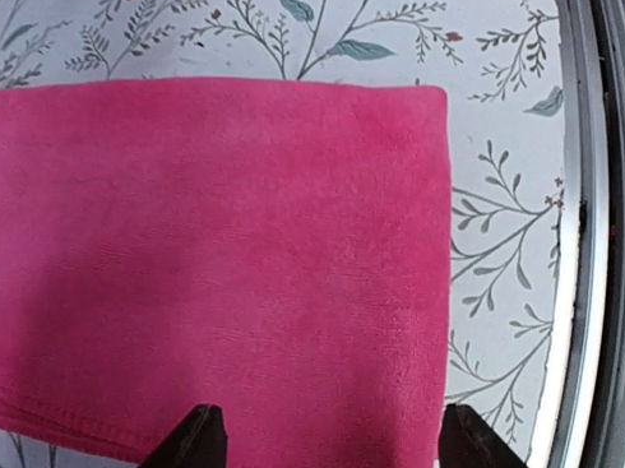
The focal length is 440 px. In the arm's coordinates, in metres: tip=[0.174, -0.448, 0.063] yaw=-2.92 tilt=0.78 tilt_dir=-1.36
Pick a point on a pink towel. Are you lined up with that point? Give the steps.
Pink towel: at (152, 250)
Spot straight below the gripper: (332, 407)
Gap right in the picture ≈ -0.065 m
Gap up in the picture ≈ 0.052 m
Picture right, in the arm's axes = (cos(yaw), sin(yaw)) = (cos(-2.92), sin(-2.92)) = (-0.976, -0.220)
Picture up, in the arm's axes = (-sin(yaw), cos(yaw)) = (0.220, -0.976)
Move = gap right × picture right + gap up × picture up = -0.065 × (-0.976, -0.220) + 0.052 × (0.220, -0.976) = (0.075, -0.036) m
Target = tip + move = (0.174, -0.448) + (0.075, -0.036) = (0.249, -0.484) m
Distance to move = √(0.075² + (-0.036)²) = 0.083 m
Lined up (within 0.02 m)? 0.083 ≥ 0.02, so no
